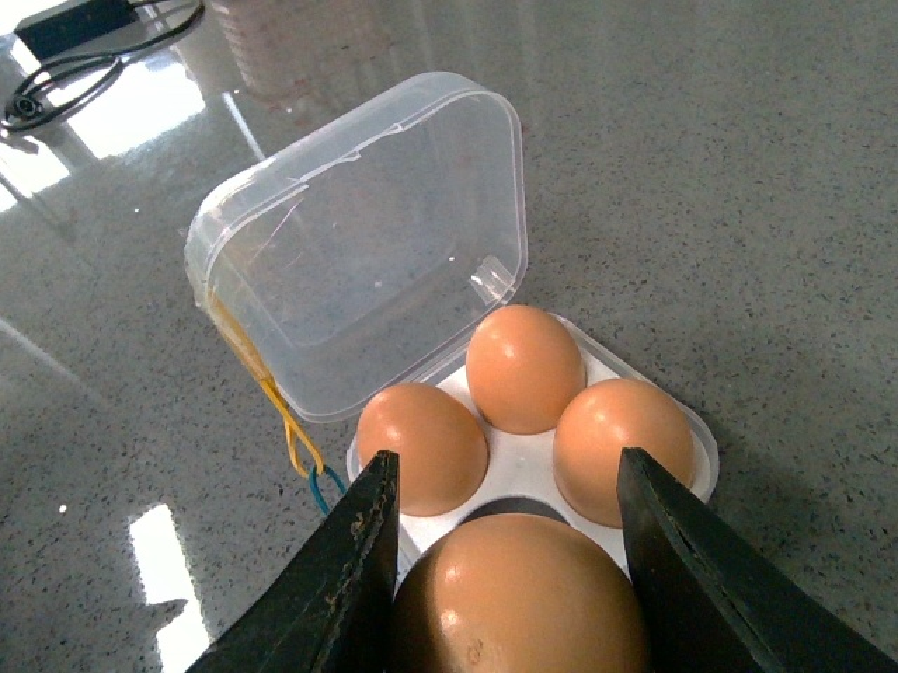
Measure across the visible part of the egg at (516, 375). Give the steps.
Physical span ≈ 4.0 cm
Edges: (485, 418), (558, 320)
Span in pixels = √((558 - 485)² + (418 - 320)²) = 122 px
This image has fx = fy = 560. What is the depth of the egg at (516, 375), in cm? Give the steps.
Distance = focal length × physical span / span in pixels = 560 × 4.0 / 122 = 18.4 cm
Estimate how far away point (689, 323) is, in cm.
23.9
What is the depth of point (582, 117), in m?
0.37
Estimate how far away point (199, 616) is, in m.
0.20
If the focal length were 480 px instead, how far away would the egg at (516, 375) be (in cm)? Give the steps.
Distance = focal length × physical span / span in pixels = 480 × 4.0 / 122 = 15.7 cm
